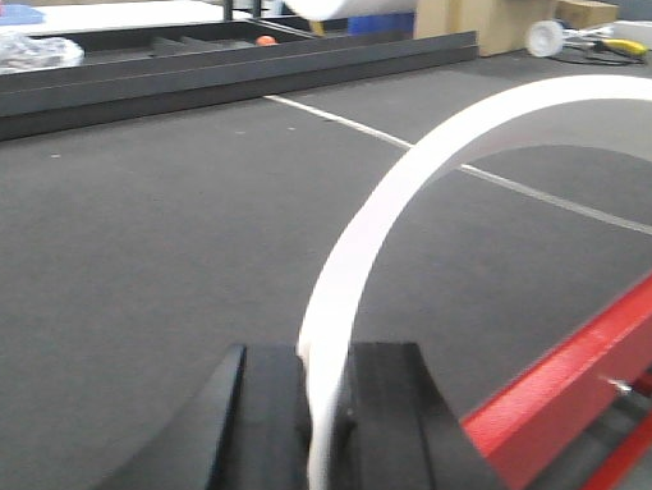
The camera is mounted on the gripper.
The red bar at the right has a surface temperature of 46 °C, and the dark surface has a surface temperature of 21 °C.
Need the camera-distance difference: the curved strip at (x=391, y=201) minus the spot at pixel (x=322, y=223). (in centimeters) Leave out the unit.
-72.6
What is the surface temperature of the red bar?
The red bar's surface temperature is 46 °C.
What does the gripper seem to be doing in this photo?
It seems to be holding or handling a curved, white, flexible strip above a dark surface.
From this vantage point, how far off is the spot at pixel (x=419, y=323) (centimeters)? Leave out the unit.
63.5
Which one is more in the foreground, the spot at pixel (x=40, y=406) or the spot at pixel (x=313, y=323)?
spot at pixel (x=313, y=323)
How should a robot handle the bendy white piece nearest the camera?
Grip it gently and avoid kinking it.
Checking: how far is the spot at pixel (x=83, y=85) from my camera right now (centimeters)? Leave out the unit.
110.0
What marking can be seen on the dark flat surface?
A thin, pale straight line runs across it.
